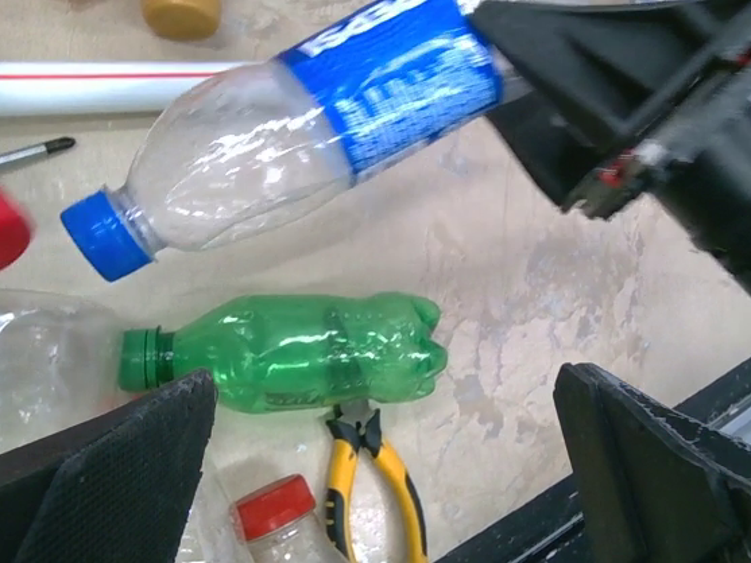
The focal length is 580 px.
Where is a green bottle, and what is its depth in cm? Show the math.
Pixel: (301, 352)
Opposite edges: (121, 357), (445, 350)
Span in the image = √((445 − 121)² + (357 − 350)²) = 324 px
Physical span ≈ 15.7 cm
Distance from the camera = focal length × physical span / span in the image = 580 × 15.7 / 324 = 28.1 cm
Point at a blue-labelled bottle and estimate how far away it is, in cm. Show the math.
Pixel: (305, 120)
Opposite edges: (303, 41), (370, 175)
Span in the image = √((370 − 303)² + (175 − 41)²) = 150 px
Physical span ≈ 5.5 cm
Distance from the camera = focal length × physical span / span in the image = 580 × 5.5 / 150 = 21.3 cm
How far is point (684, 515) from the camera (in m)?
0.083
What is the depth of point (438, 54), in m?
0.218
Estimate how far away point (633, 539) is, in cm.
10.1
